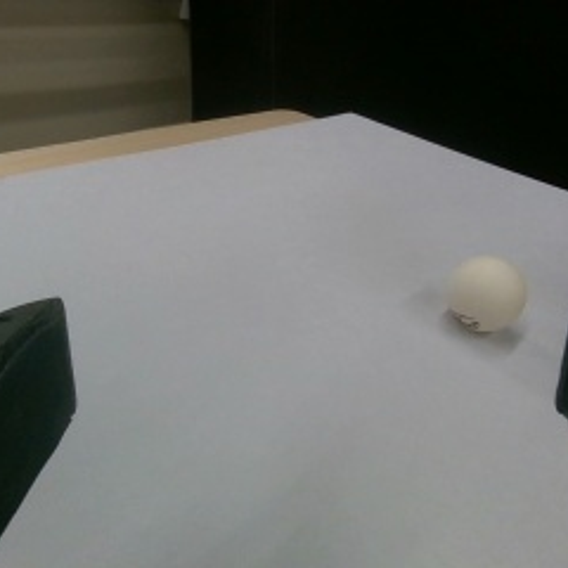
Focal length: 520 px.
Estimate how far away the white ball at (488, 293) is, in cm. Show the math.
Physical size ≈ 3.8 cm
Edges: (448, 293), (526, 293)
Size in pixels = 526 − 448 = 78 px
Distance from the camera = focal length × physical size / size in pixels = 520 × 3.8 / 78 = 25.3 cm
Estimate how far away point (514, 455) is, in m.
0.21
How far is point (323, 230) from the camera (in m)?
0.35
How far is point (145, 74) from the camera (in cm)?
162.0
